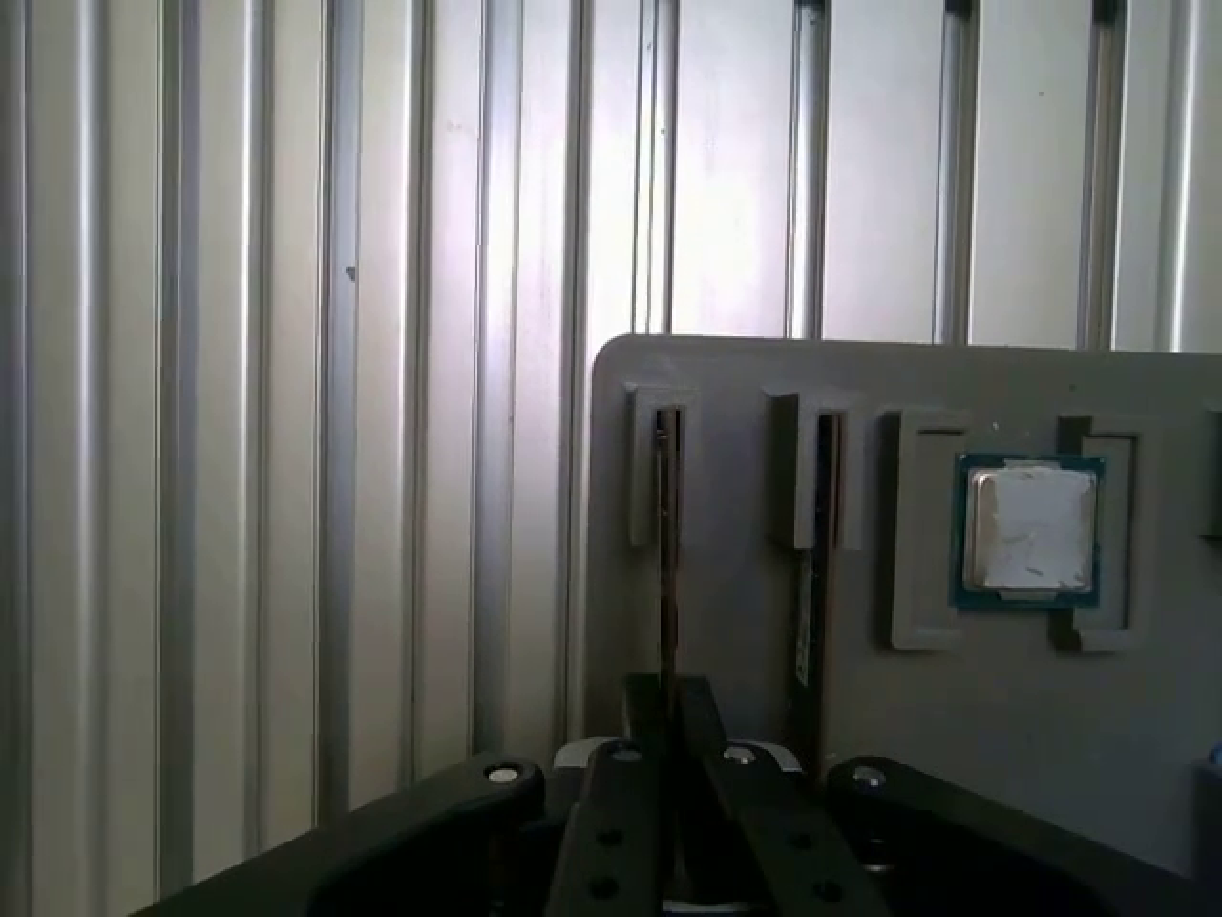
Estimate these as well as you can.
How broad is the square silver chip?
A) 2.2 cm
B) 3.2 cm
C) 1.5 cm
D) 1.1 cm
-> B
